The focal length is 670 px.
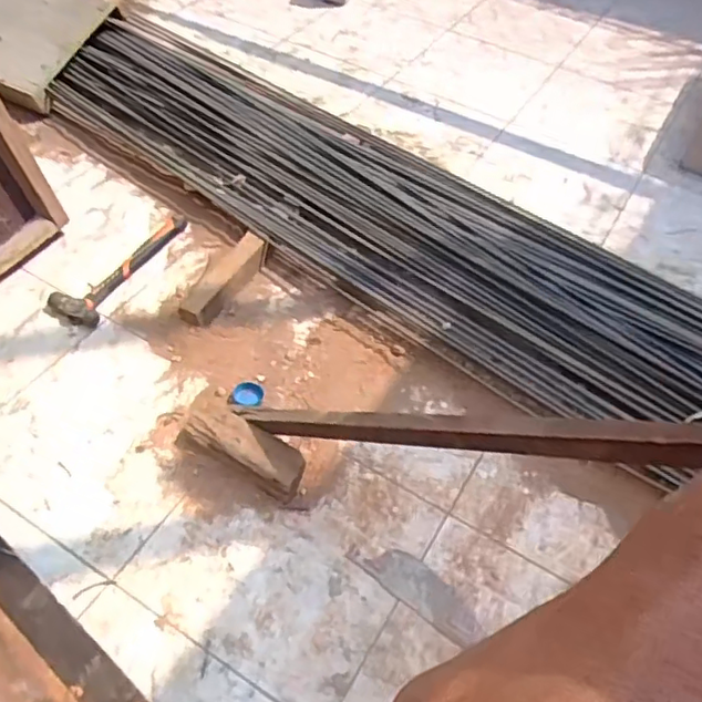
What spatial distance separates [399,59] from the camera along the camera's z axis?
1.95m

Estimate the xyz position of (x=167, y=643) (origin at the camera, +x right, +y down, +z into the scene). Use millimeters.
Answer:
(-272, 434, 991)

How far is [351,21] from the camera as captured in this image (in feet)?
6.60

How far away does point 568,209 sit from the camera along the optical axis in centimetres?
166.1

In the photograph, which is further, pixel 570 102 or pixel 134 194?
pixel 570 102

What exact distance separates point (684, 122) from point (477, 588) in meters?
1.54

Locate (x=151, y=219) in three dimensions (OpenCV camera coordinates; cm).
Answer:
(-44.4, -29.1, 148.3)

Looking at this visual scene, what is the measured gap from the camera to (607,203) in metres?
1.70

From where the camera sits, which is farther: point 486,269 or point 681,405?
point 486,269

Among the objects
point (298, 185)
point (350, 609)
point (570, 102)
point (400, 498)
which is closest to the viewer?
point (350, 609)

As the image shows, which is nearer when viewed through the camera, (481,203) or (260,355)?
(260,355)

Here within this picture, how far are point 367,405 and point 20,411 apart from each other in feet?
2.06

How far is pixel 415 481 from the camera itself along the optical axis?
119.2cm

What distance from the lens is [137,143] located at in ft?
5.20

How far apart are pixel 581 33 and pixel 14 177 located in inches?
69.17

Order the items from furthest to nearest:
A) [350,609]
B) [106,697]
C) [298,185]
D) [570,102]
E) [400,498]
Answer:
[570,102]
[298,185]
[400,498]
[350,609]
[106,697]

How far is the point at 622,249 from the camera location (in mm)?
1613

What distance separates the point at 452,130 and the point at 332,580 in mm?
1241

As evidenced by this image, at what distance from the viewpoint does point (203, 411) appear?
1177mm

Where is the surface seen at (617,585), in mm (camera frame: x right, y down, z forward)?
(66, 58, 166)

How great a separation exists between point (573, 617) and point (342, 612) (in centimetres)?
94.1

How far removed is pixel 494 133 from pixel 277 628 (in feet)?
4.51

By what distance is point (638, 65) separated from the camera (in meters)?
2.09
